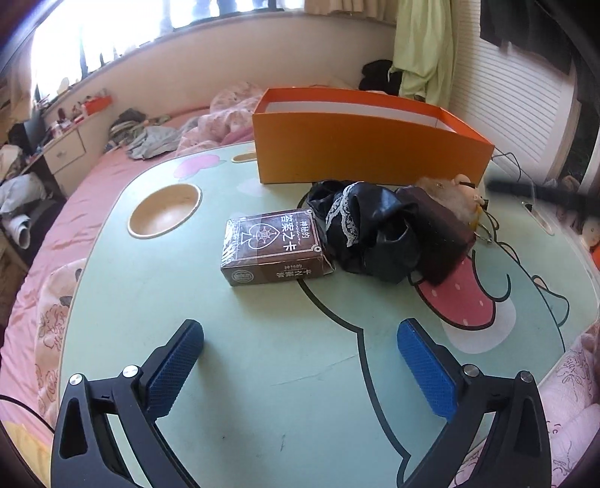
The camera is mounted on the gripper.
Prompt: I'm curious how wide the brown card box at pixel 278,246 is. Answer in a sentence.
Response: The width of the brown card box at pixel 278,246 is 5.3 centimeters.

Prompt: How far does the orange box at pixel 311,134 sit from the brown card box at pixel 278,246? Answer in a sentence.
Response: Measured point to point, the brown card box at pixel 278,246 and the orange box at pixel 311,134 are 9.6 centimeters apart.

